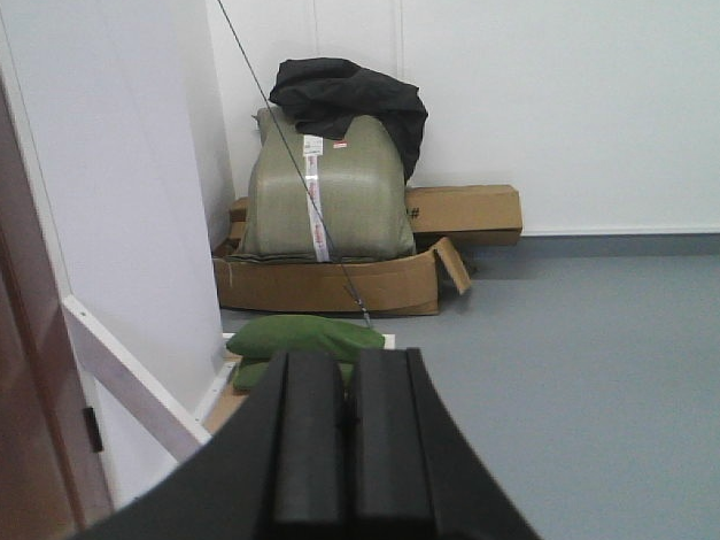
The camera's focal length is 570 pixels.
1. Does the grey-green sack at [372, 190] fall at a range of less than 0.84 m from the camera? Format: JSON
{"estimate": false}
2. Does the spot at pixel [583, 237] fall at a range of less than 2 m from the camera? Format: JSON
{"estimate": false}
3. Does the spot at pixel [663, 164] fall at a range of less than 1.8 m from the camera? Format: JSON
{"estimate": false}
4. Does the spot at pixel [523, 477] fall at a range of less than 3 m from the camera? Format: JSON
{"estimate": true}
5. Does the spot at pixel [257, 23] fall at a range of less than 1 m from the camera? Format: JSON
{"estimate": false}
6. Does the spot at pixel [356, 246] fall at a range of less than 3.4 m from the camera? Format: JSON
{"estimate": true}
